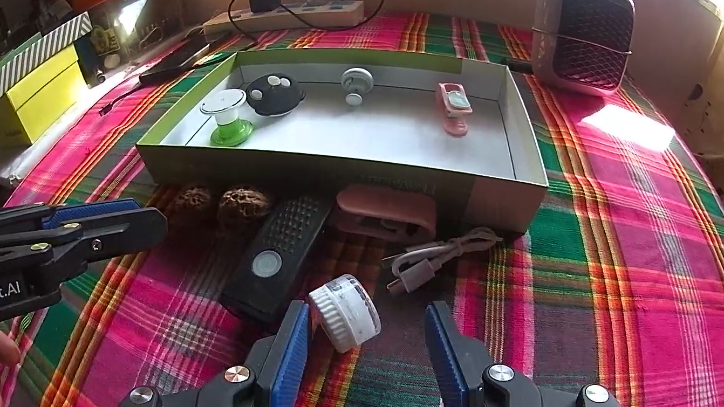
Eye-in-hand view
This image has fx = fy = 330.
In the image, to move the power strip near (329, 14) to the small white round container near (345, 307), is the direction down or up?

down

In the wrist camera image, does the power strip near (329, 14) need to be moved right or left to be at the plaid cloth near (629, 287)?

right

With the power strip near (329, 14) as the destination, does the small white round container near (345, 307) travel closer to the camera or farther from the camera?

farther

